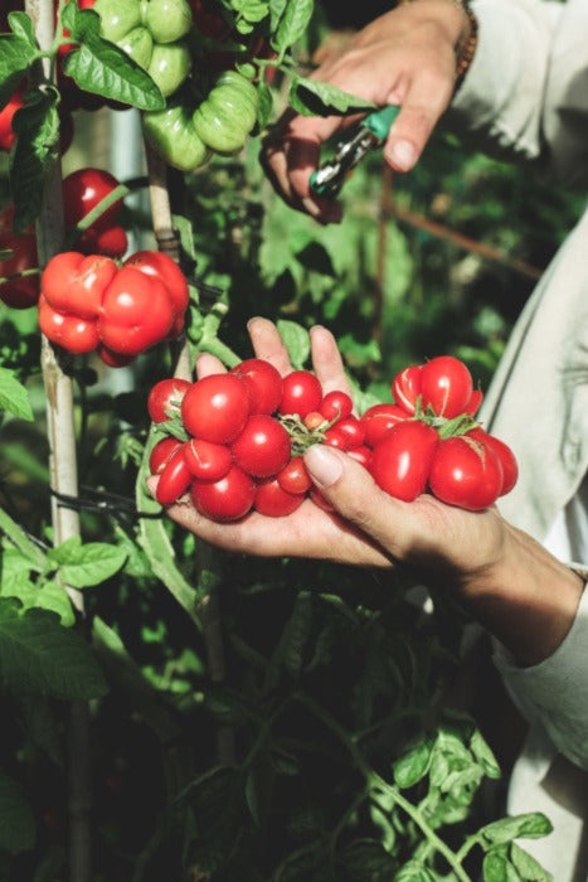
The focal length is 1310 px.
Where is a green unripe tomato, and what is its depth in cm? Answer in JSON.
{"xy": [227, 112], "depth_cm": 66.3}
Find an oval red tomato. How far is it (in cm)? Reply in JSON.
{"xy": [404, 459], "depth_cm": 68.6}
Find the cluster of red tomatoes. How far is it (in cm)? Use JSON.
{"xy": [294, 413], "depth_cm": 74.1}
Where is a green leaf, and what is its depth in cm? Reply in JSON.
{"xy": [33, 153], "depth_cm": 62.1}
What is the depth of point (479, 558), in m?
0.669
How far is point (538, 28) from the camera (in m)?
0.992
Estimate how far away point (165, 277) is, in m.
0.688
